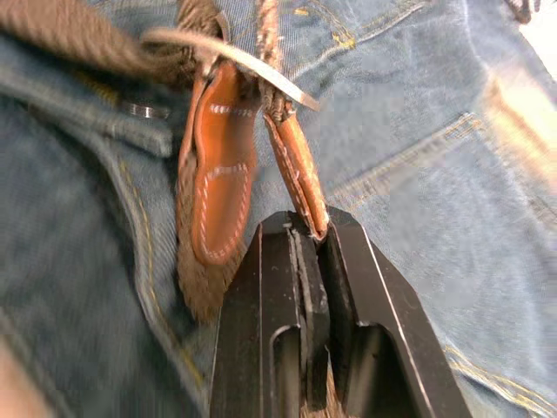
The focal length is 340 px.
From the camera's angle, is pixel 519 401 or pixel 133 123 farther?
pixel 519 401

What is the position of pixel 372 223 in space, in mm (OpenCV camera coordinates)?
(45, 9, 165)

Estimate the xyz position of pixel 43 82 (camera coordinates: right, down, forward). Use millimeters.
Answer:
(-79, -41, 114)

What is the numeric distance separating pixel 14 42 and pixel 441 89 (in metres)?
0.236

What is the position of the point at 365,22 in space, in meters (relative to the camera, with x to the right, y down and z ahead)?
(0.058, -0.122, 0.226)

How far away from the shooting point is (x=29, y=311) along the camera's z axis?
0.104 meters

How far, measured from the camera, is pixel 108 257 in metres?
0.115

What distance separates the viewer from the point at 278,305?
59 mm

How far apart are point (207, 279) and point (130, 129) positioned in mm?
57

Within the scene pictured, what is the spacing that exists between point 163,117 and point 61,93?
0.034 meters

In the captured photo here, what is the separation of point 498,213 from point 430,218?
0.199 ft

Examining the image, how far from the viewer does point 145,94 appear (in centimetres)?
11.9

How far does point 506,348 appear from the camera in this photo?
0.166 meters

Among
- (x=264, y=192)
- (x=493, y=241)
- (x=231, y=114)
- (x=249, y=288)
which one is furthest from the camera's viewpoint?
(x=493, y=241)

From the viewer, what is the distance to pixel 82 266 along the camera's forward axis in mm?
112

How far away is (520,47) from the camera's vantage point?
1.120 feet

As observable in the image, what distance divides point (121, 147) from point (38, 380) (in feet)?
0.248

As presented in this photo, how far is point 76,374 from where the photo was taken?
0.104 metres

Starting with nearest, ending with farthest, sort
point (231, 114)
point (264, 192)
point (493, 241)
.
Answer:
point (231, 114) < point (264, 192) < point (493, 241)

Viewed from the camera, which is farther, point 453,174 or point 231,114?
point 453,174

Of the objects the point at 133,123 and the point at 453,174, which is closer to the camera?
the point at 133,123

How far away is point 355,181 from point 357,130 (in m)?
0.033

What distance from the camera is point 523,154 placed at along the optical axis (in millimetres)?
244
